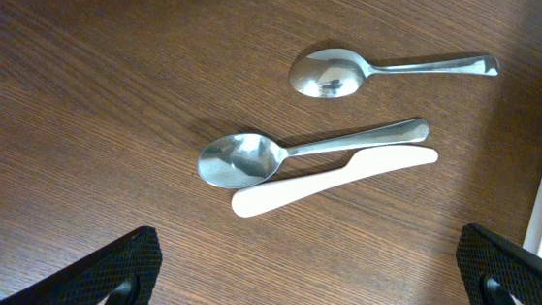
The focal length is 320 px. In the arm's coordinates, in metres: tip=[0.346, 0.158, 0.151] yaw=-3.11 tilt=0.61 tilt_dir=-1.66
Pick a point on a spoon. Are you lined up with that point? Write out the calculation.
Spoon: pixel (328, 75)
Going straight down, the gripper lands at: (294, 202)
Offset right in the picture ≈ 0.026 m
Offset up in the picture ≈ 0.105 m
Picture right, in the arm's axes = (cos(yaw), sin(yaw)) = (cos(-3.11), sin(-3.11)) = (-1.000, -0.032)
Picture up, in the arm's axes = (-sin(yaw), cos(yaw)) = (0.032, -1.000)
Move = offset right × picture right + offset up × picture up = 0.026 × (-1.000, -0.032) + 0.105 × (0.032, -1.000) = (-0.023, -0.106) m
New position = tip + move = (0.346, 0.158) + (-0.023, -0.106) = (0.323, 0.052) m
Length of the move = √((-0.023)² + (-0.106)²) = 0.108 m
Lined up (within 0.02 m)? 0.108 ≥ 0.02, so no
